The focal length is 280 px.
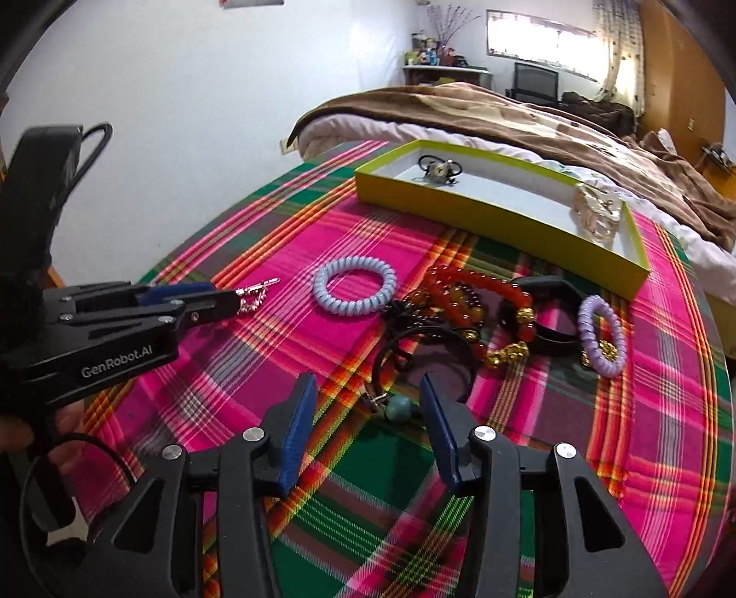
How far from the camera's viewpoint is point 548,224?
0.553 feet

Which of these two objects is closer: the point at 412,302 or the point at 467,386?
the point at 467,386

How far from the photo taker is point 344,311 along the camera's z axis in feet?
0.553

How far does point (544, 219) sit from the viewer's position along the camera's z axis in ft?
0.749

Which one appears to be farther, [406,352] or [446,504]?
[406,352]

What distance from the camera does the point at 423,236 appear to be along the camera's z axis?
0.223 metres

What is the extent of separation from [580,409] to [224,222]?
13.91 inches

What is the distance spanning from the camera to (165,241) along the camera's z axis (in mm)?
1032

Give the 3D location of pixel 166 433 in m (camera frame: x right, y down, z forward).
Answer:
(-0.116, 0.072, 0.122)

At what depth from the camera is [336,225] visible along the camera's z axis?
0.803ft

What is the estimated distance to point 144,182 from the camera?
81.9 cm

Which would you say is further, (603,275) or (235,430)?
(603,275)

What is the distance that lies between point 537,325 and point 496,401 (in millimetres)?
49

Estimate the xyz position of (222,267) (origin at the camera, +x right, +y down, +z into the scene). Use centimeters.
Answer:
(-12.4, -3.6, 22.1)

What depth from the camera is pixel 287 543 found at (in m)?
0.087

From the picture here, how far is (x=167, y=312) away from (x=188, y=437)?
7.1 cm

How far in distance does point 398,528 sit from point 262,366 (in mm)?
111

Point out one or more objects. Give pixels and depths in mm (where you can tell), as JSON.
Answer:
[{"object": "lilac coil tie", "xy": [600, 336]}, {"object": "teal bead", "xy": [399, 407], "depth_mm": 120}]
